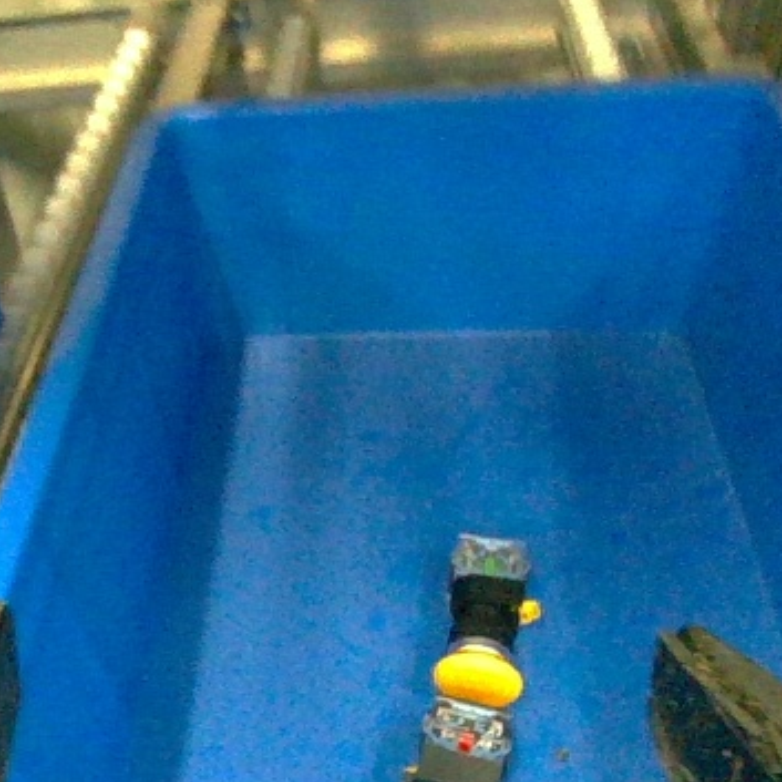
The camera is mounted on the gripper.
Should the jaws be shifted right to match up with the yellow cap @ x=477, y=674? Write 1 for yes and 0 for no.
1

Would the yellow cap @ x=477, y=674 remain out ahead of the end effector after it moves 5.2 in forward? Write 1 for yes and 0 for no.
1

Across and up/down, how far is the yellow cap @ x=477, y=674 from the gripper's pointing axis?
3.3 in right, 8.0 in down

